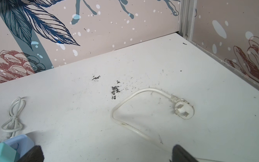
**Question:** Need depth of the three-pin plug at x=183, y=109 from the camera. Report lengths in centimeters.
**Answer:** 27.2 cm

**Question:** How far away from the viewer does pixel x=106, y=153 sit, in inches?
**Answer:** 9.6 in

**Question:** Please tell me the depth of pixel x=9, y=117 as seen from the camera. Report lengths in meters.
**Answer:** 0.328 m

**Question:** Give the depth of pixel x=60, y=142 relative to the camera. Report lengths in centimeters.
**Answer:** 26.5 cm

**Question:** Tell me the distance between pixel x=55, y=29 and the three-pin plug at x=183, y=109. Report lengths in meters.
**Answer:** 0.485 m

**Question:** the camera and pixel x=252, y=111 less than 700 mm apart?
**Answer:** yes

